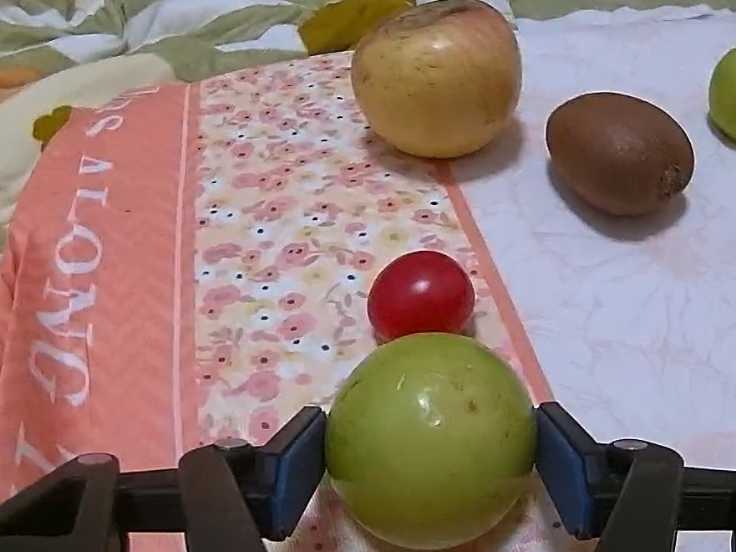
<question>To head to the small red fruit at <421, 293>, should the green apple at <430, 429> move down or up in the image?
A. up B. down</question>
<answer>A</answer>
<question>If the robot picked up the green apple and carried it to the small red fruit at <421, 293>, would that object end up farther from the camera or closer to it than where it started?
A. farther B. closer</question>
<answer>A</answer>
<question>With fingers that open to 7.4 centimetres, is the green apple narrow enough for the gripper to close around it?
A. Yes B. No</question>
<answer>A</answer>
